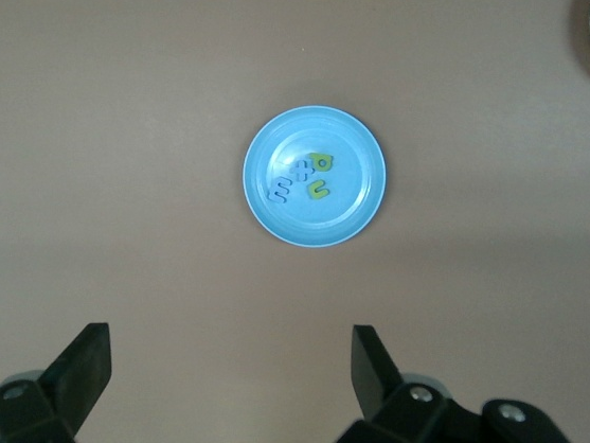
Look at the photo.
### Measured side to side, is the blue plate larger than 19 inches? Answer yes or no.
No.

